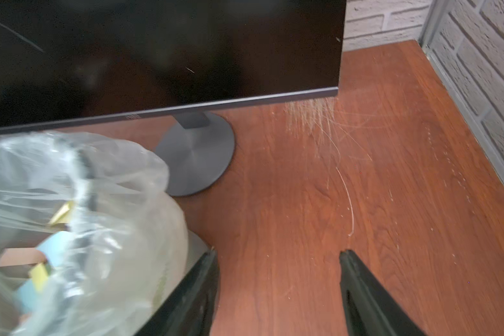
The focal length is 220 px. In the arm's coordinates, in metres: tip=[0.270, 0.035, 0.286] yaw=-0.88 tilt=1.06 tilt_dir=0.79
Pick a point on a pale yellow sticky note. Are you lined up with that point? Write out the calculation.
Pale yellow sticky note: pixel (37, 273)
Where the gripper would land if lowered vertically: (313, 287)
Error right in the image ≈ -0.307 m
Error up in the image ≈ 0.006 m
Image right, in the arm's axes = (cos(yaw), sin(yaw)) = (cos(-0.88), sin(-0.88)) = (0.637, -0.771)
Image up, in the arm's axes = (-sin(yaw), cos(yaw)) = (0.771, 0.637)
Move = error right × image right + error up × image up = -0.307 × (0.637, -0.771) + 0.006 × (0.771, 0.637) = (-0.191, 0.241) m
Target = tip + move = (0.270, 0.035) + (-0.191, 0.241) = (0.079, 0.276) m
Length of the move = √((-0.191)² + 0.241²) = 0.308 m
Lined up (within 0.02 m)? 0.308 ≥ 0.02, so no
